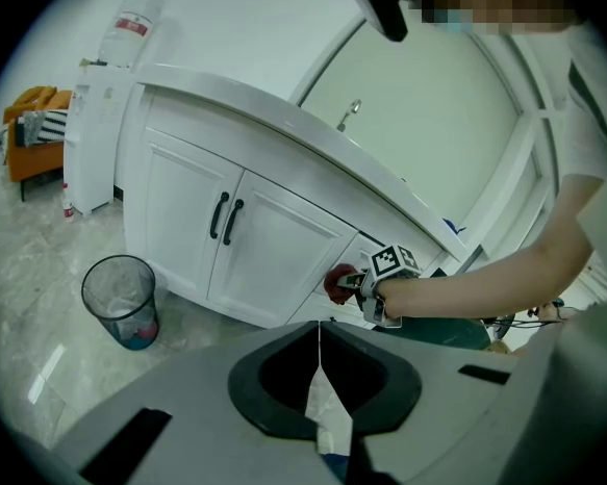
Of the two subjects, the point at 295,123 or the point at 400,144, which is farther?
the point at 400,144

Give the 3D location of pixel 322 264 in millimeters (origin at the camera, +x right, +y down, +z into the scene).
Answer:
(49, 59, 406)

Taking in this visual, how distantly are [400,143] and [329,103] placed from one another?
466 mm

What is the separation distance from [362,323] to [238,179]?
0.610m

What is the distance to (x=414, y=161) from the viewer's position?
0.784 m

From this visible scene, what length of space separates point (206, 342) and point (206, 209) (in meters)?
0.539

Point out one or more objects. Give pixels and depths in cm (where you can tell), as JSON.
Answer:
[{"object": "faucet", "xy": [350, 110]}, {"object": "wire bin", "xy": [120, 300]}, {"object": "cabinet", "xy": [251, 244], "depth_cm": 37.8}, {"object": "cloth", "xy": [340, 282], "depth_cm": 37.5}]

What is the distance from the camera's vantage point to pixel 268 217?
0.345 m

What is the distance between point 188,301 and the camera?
0.580m

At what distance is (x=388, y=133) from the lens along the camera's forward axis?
0.729 m

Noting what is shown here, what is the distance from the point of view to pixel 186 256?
1.291 ft

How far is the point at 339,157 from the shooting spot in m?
0.246

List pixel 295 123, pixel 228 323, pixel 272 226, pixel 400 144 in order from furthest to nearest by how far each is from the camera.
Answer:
pixel 400 144
pixel 228 323
pixel 272 226
pixel 295 123

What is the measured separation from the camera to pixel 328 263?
405mm

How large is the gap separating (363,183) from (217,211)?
31.8cm

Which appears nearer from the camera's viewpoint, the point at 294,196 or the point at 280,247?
the point at 294,196

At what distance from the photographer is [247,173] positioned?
0.298 m

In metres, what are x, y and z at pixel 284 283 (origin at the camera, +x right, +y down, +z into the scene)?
(-0.054, 0.117, 0.437)
